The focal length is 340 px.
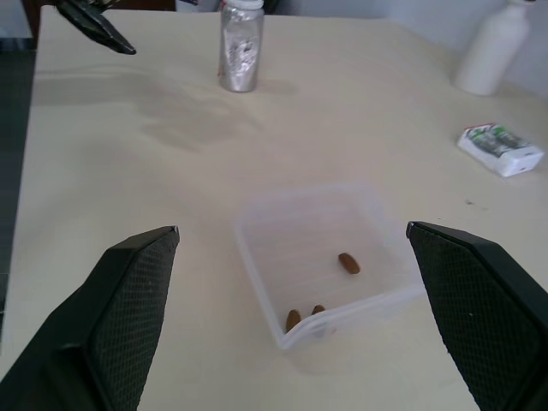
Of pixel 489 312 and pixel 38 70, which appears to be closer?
pixel 489 312

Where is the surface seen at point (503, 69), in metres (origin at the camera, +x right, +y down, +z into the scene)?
(0.401, -0.230, 0.575)

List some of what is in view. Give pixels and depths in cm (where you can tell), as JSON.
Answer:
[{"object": "box", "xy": [257, 231]}, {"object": "jar", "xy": [240, 47], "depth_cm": 43.4}]

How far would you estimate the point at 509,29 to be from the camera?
21.42 inches

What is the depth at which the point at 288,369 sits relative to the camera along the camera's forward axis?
0.21 metres

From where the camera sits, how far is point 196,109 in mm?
432

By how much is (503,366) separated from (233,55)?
0.45 m

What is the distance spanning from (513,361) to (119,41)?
0.37 meters

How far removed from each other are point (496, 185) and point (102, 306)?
45.1cm

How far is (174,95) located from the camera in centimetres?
44.8

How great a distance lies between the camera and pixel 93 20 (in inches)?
12.02

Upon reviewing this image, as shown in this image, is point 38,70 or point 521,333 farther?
point 38,70

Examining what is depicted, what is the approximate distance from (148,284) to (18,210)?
0.27 m

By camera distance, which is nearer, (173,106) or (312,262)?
(312,262)

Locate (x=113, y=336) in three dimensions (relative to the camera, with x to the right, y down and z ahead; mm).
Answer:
(-28, 24, 61)

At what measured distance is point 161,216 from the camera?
290 millimetres

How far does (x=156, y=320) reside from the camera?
0.268 ft

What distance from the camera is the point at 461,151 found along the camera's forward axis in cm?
44.2
